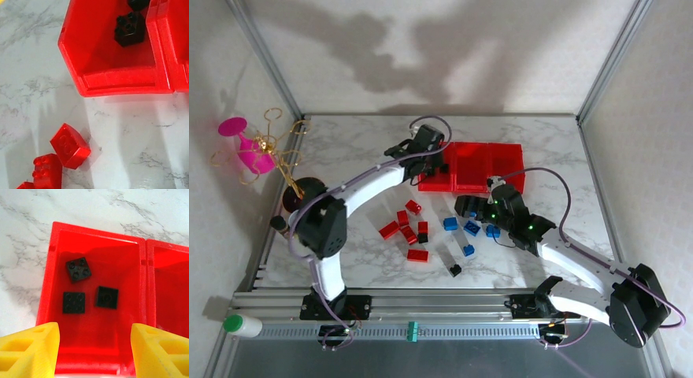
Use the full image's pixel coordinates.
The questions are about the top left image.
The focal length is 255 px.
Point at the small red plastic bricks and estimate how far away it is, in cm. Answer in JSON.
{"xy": [70, 144], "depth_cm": 29.7}
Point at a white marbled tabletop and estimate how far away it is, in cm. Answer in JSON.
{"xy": [129, 125], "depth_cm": 28.3}
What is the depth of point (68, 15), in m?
0.277
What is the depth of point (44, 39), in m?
0.450
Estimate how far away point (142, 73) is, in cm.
23.9
